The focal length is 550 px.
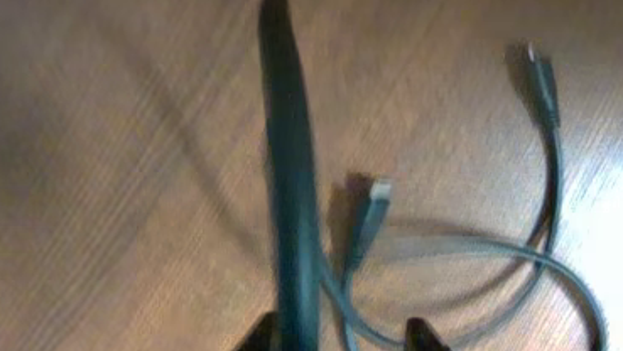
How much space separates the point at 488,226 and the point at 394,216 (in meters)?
0.052

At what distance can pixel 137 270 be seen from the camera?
0.314m

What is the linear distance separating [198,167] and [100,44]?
8.7 cm

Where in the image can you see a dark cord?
[287,169]

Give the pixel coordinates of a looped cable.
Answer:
(488, 262)

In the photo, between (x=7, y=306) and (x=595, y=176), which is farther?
(x=7, y=306)

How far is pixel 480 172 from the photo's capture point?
0.292m

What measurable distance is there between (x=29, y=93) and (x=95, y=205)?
0.072 meters

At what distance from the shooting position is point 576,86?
0.931ft

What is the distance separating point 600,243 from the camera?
0.288 metres

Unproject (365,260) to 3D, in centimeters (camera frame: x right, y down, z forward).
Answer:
(3.0, 4.6, 30.1)

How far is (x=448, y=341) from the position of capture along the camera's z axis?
0.984ft

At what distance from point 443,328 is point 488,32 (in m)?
0.163

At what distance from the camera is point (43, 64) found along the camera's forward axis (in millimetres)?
312

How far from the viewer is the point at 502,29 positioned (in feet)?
0.936

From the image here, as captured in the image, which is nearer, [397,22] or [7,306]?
[397,22]

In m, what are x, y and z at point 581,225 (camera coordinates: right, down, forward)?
(0.147, 0.027, 0.288)

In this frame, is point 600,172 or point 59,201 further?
point 59,201

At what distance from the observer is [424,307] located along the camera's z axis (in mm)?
300
